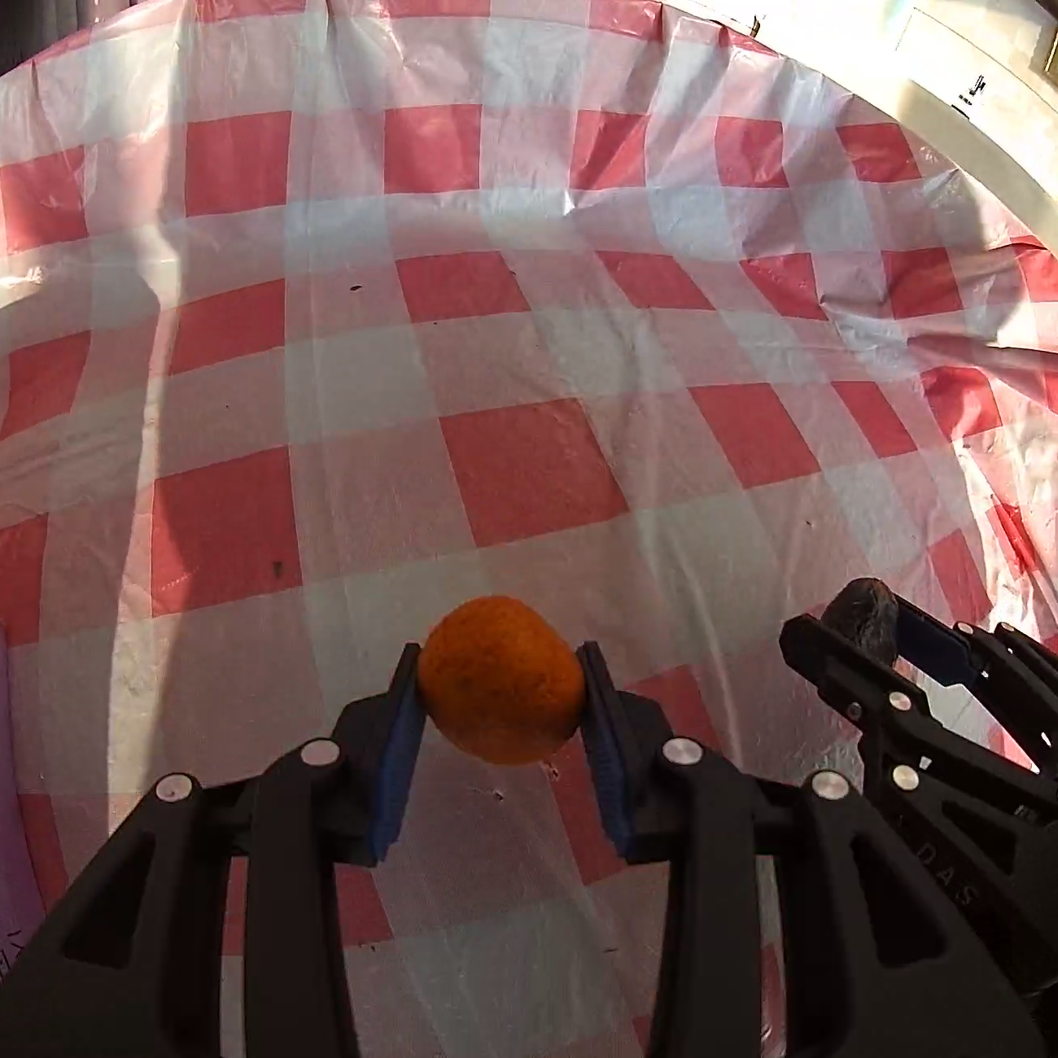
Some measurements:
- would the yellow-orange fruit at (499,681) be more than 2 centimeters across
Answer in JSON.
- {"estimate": true}
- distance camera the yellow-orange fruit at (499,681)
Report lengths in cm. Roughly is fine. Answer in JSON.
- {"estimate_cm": 10}
